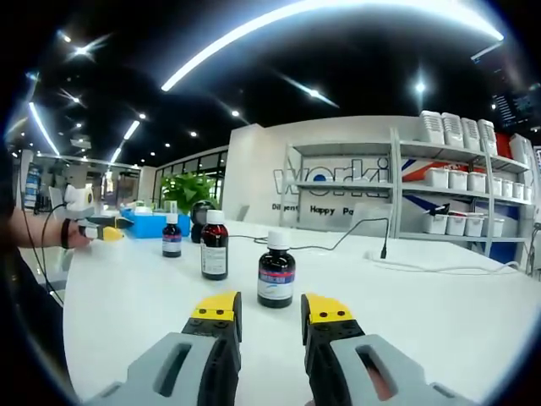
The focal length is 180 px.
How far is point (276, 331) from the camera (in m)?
0.15
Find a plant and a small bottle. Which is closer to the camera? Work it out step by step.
Plant: at (187, 189), depth ≈ 81.3 cm
Small bottle: at (276, 264), depth ≈ 20.2 cm
Compare the depths: 20.2 < 81.3
Closer: small bottle
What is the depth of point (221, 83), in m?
2.39
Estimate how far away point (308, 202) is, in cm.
284.0
